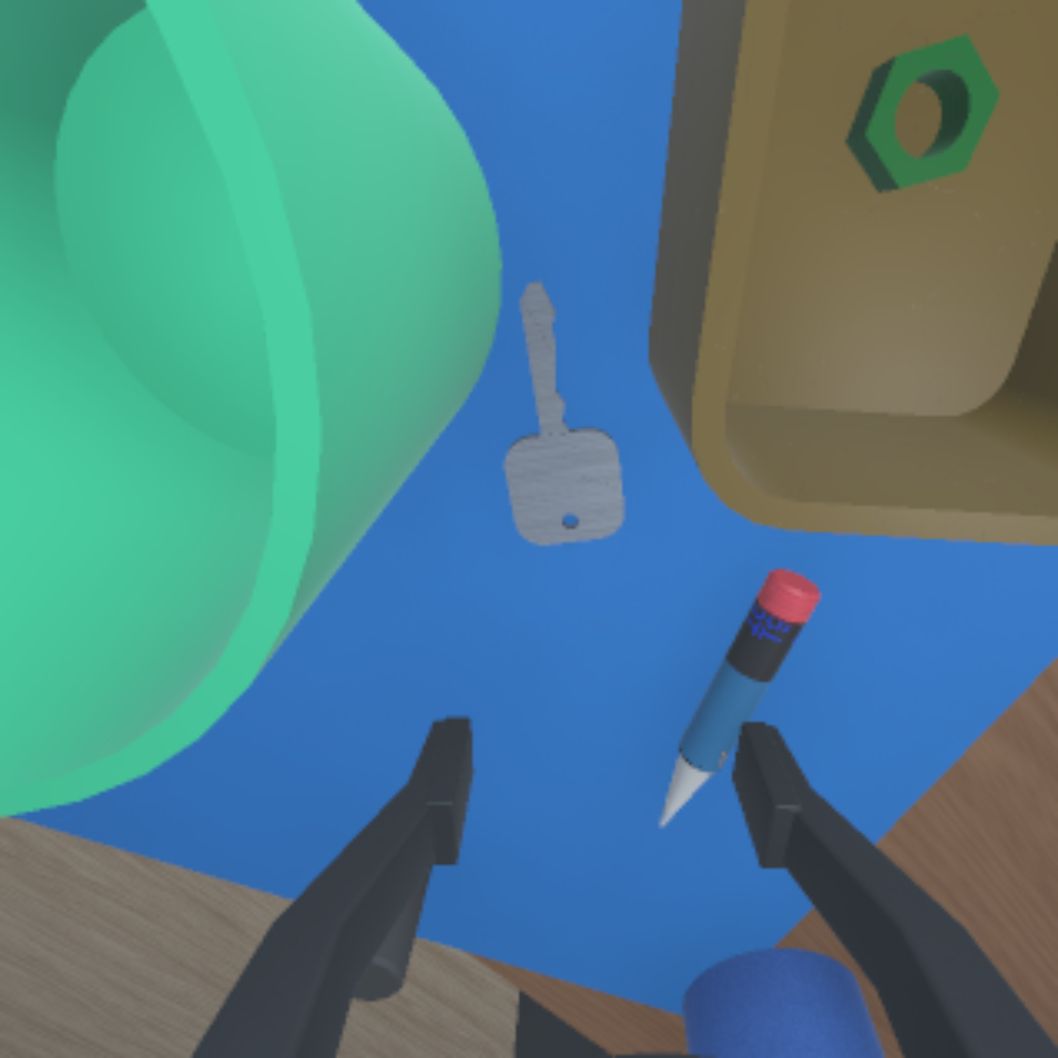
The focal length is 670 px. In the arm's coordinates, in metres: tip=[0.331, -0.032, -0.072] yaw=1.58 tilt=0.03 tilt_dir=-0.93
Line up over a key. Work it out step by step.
Key: at (560, 454)
Where the gripper would land: (603, 707)
Offset right in the picture ≈ -0.013 m
Offset up in the picture ≈ 0.073 m
Picture right, in the arm's axes = (cos(yaw), sin(yaw)) = (cos(1.58), sin(1.58)) = (-0.009, 1.000)
Picture up, in the arm's axes = (-sin(yaw), cos(yaw)) = (-1.000, -0.009)
Move = offset right · picture right + offset up · picture up = -0.013 · (-0.009, 1.000) + 0.073 · (-1.000, -0.009) = (-0.073, -0.014) m
Goal = tip + move = (0.331, -0.032) + (-0.073, -0.014) = (0.258, -0.046) m
Length of the move = √((-0.073)² + (-0.014)²) = 0.074 m
Lined up to begin with (within 0.02 m)? 0.074 ≥ 0.02, so no
